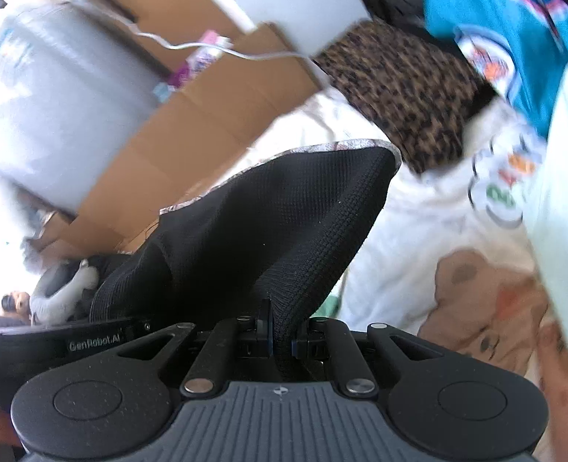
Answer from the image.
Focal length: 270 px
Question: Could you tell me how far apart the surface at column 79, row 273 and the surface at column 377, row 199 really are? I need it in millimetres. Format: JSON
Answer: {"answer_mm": 868}

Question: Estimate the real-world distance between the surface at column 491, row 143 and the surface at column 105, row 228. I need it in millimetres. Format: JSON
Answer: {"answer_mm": 986}

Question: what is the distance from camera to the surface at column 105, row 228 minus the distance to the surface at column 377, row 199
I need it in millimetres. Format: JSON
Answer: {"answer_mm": 617}

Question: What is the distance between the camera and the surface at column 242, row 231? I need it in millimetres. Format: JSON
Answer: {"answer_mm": 176}

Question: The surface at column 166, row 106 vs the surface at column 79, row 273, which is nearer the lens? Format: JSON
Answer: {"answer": "surface at column 166, row 106"}

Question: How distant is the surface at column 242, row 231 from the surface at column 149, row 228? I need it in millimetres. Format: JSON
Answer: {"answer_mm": 710}

